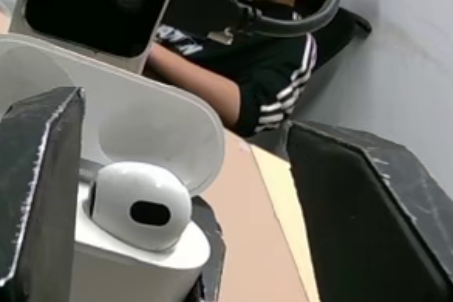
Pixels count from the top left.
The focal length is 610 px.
Does the earbud @ <138, 202> measure wider than 40 mm across? Return a boolean.
Answer:
False
How far off is the earbud @ <138, 202> from whoever took this picture? Use mm. Reply in plain English.
Answer:
The earbud @ <138, 202> sits about 116 mm away.
